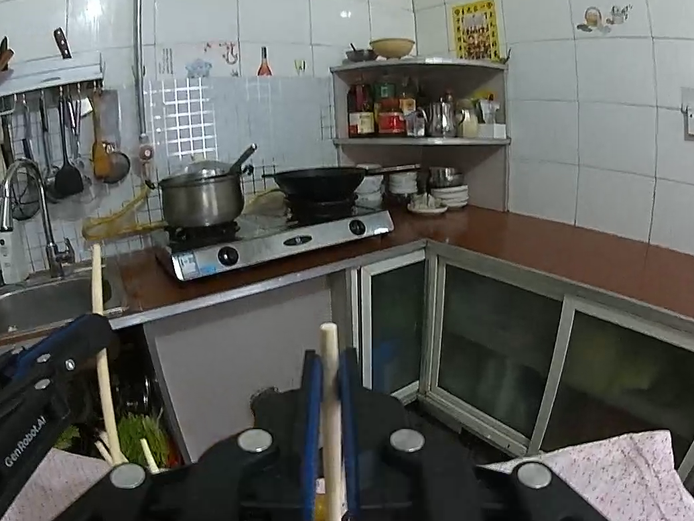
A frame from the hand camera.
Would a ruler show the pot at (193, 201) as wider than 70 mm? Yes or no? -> Yes
